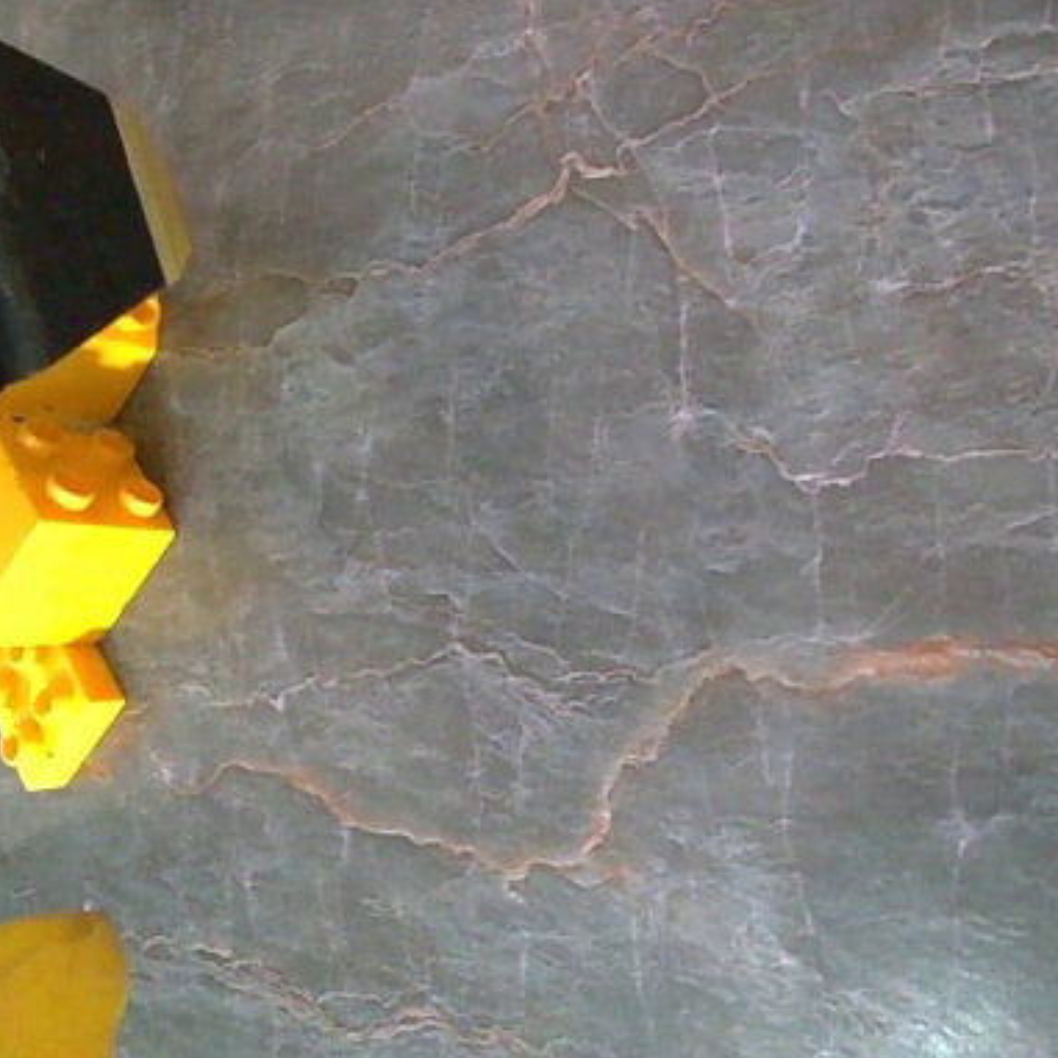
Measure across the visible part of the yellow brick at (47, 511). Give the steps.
Real size ≈ 5.1 cm
Edge pixels: (47, 420), (47, 642)
Size in the image = 642 - 420 = 222 px
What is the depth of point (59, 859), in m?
0.260
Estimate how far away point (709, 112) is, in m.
0.183
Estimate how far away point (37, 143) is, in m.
0.187
